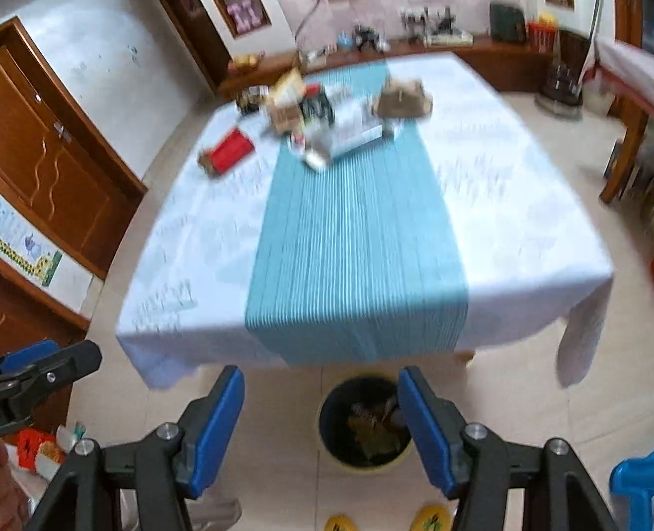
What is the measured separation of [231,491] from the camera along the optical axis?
2.469 ft

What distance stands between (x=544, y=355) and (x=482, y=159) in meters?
0.72

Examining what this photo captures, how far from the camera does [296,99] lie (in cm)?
54.7

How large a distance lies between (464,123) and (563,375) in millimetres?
418

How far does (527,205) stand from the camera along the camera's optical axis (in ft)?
0.96

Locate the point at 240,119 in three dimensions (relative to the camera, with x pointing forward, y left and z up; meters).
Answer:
(0.634, 0.197, 0.345)

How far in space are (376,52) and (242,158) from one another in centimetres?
159.0

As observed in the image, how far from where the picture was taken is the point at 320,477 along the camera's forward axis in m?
0.73

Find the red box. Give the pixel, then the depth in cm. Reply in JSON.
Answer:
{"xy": [231, 151], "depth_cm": 48.8}

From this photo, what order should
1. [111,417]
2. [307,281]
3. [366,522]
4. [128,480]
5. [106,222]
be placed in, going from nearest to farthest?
[128,480] < [307,281] < [366,522] < [111,417] < [106,222]

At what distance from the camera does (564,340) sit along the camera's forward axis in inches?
13.14

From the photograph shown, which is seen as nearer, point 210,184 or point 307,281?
point 307,281

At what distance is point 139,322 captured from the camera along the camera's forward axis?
0.36m

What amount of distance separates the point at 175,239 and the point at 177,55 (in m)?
3.43

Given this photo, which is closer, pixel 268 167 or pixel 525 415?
pixel 268 167

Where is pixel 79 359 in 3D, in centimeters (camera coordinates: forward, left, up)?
(11.8, 13.4, -4.7)

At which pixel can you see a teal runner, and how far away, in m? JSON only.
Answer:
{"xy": [360, 248], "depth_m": 0.322}

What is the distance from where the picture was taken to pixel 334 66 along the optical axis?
5.132ft

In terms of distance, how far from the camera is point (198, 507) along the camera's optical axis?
0.57 meters
